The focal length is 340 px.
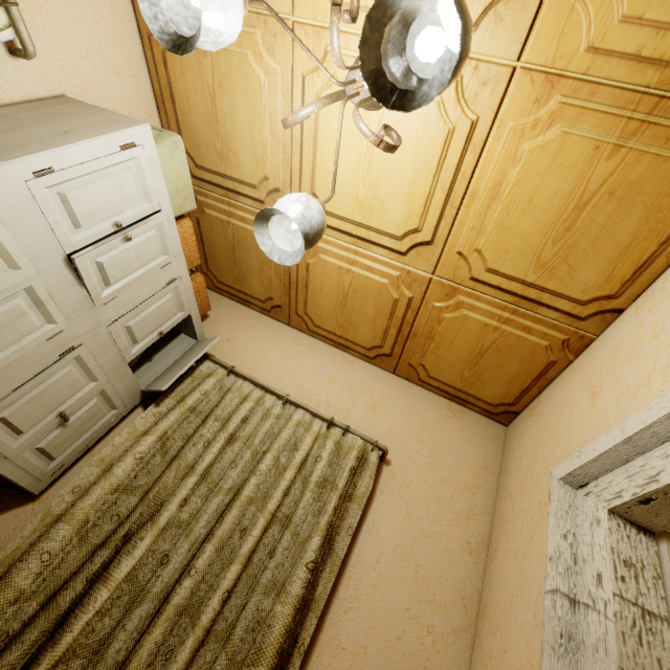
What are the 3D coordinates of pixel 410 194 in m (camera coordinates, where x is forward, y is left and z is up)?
(1.47, -0.33, 0.62)

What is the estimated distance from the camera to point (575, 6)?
0.94 m

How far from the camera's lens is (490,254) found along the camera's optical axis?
1.48m

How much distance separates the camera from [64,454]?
158cm

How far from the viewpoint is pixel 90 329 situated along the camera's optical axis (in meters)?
1.44

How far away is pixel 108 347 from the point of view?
5.12 feet

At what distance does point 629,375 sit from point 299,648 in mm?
1548

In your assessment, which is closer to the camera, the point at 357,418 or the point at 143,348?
the point at 143,348

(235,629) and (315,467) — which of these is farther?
(315,467)

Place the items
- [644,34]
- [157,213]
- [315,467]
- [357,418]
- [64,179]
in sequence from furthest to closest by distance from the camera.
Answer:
[357,418] → [315,467] → [157,213] → [64,179] → [644,34]

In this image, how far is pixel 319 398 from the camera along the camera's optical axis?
2094mm

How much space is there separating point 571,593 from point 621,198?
4.14 feet

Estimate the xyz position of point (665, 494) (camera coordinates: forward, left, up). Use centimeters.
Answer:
(85, -84, -41)

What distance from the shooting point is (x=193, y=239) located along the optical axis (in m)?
1.92

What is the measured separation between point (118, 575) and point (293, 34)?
2.01m

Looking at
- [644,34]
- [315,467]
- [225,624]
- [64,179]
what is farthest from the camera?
[315,467]

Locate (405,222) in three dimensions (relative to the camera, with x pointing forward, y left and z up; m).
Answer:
(1.56, -0.33, 0.53)

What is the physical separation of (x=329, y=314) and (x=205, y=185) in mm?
1069

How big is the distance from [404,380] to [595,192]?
1.42 m

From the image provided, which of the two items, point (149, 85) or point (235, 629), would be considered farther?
point (149, 85)

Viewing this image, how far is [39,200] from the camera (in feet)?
3.55

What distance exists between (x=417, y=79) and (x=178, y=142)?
1.21 metres

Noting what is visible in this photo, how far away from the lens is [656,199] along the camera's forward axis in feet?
3.65
